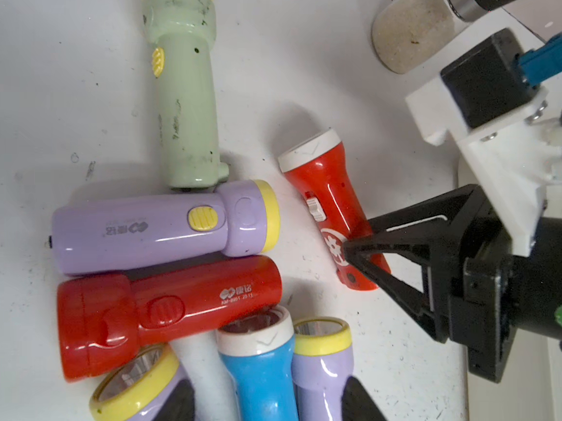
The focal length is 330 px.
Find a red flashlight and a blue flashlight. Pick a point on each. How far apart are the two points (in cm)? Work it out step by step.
Red flashlight: pixel (117, 316), depth ≈ 15.4 cm
Blue flashlight: pixel (256, 340), depth ≈ 18.1 cm
Difference across the image ≈ 6.8 cm
Depth difference = 18.1 - 15.4 = 2.7 cm
Total distance = sqrt(difference across the image^2 + depth difference^2) = sqrt(6.8^2 + 2.7^2) = 7.3 cm
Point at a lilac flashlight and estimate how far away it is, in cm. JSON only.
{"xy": [322, 366], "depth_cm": 20.4}
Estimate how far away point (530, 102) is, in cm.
13.7
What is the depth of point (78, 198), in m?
0.191
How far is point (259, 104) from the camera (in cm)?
25.9
